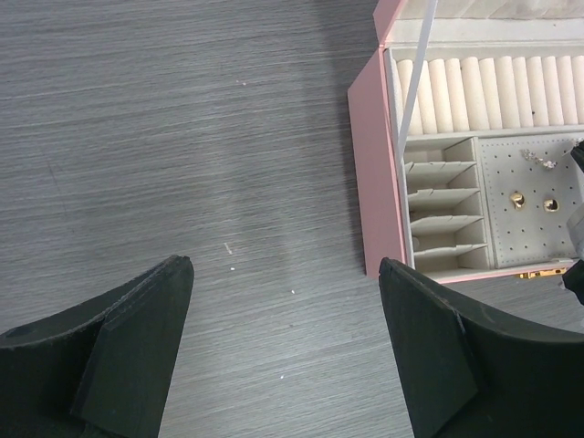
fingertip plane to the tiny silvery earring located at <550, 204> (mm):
95
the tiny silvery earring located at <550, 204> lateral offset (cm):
right by 20
